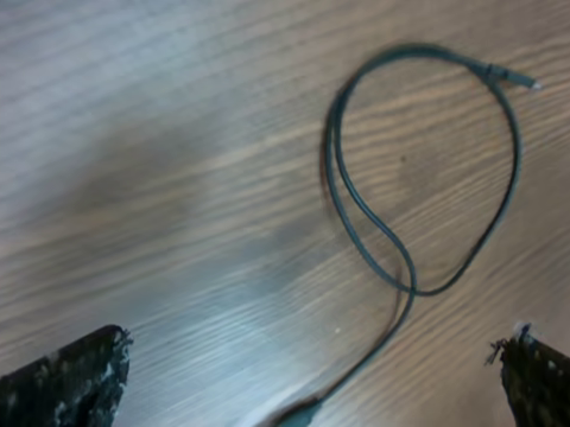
**Question:** Could you estimate how far point (467, 249) is from the camera?
**Answer:** 29.3cm

**Question:** I want to know how far point (506, 102) is from the camera.
**Answer:** 27.5cm

**Question:** Who is nearer to the camera, point (308, 84) or point (399, 396)?
**Answer:** point (308, 84)

**Question:** Which of point (439, 164) or point (276, 77) is the shorter distance from the camera?
**Answer:** point (276, 77)

**Question:** How far is point (228, 26) from where the picture was taken?
**Answer:** 21.0cm

**Question:** Kindly provide the distance between point (506, 102) and point (467, 249).
**Answer:** 11.6cm

